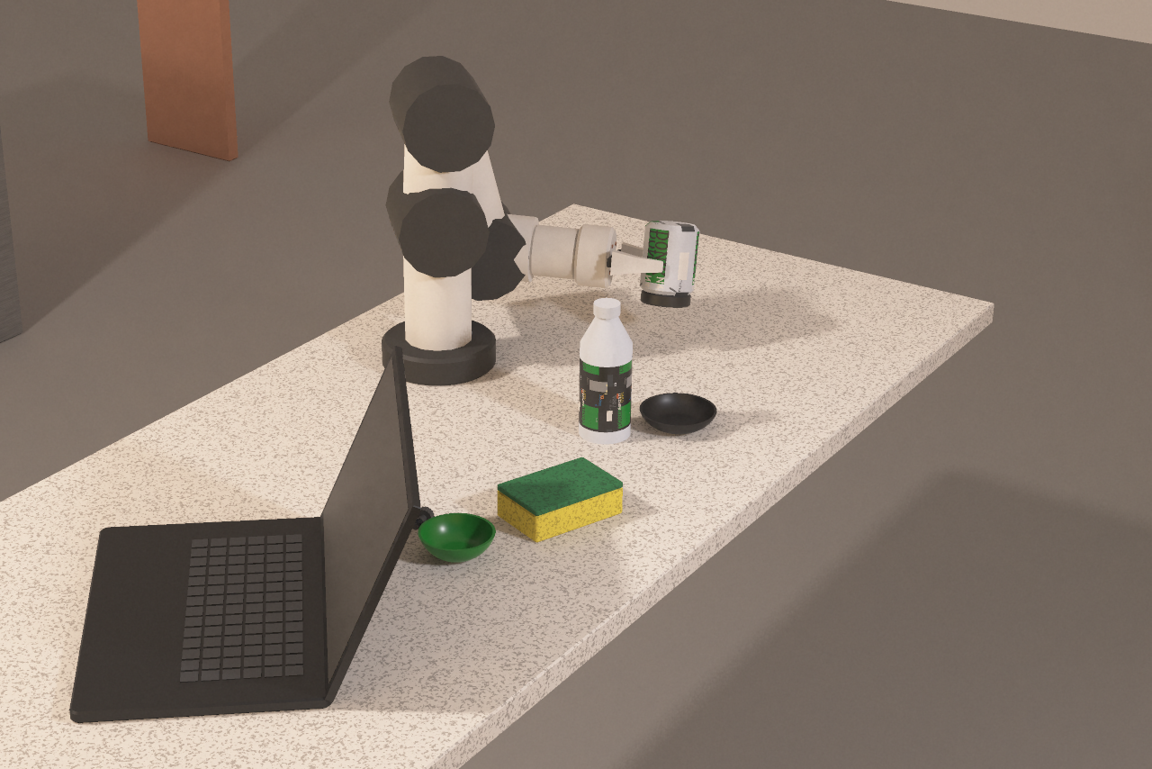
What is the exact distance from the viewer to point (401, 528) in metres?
1.794

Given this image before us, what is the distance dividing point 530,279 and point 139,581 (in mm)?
731

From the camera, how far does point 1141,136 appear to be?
5589 mm

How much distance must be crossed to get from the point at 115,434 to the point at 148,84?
1732 mm

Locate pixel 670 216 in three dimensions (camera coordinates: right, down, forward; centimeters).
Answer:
(22.9, -40.5, 498.4)

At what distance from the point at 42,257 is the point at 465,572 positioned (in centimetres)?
287.0

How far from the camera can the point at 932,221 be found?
4978 mm

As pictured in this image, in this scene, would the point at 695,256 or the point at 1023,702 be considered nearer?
the point at 695,256

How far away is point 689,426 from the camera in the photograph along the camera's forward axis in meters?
2.342

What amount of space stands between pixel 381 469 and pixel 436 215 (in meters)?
0.525

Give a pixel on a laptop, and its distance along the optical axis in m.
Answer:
(250,592), 2.018 m

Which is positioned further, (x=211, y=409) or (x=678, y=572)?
(x=211, y=409)

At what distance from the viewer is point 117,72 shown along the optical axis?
19.716ft

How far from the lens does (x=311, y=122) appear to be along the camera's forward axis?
5613 millimetres

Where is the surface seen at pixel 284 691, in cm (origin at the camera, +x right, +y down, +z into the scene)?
(-26.3, 27.7, 186.4)

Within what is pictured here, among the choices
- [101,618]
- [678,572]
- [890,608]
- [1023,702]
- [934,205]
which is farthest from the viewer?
[934,205]

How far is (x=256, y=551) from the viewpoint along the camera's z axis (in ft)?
6.857

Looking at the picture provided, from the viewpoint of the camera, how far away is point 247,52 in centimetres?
621.1
